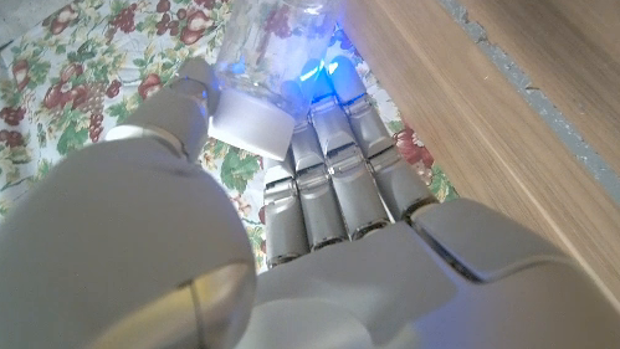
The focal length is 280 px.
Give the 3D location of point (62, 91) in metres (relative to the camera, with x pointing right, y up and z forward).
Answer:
(-0.602, 0.187, 0.704)

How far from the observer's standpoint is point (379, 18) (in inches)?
16.24

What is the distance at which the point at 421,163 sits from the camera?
49.3 centimetres

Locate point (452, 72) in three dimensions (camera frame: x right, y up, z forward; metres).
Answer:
(0.166, 0.108, 0.316)

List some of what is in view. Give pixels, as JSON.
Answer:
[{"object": "medicine bottle", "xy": [281, 19]}]

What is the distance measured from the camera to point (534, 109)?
0.235 m

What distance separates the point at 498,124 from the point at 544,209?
0.319ft

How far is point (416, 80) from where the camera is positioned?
403mm

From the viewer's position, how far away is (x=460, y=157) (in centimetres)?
39.7

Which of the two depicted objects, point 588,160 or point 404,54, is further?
point 404,54

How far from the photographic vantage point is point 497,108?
0.910 feet

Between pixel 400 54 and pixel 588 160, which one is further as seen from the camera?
pixel 400 54

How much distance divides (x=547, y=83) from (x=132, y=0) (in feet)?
2.969

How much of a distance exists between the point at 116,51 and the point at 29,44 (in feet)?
0.935

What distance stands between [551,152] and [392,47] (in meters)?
0.258

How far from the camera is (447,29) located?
28.6 centimetres

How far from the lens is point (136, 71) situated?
2.206 feet

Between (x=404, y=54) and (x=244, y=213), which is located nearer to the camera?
(x=404, y=54)
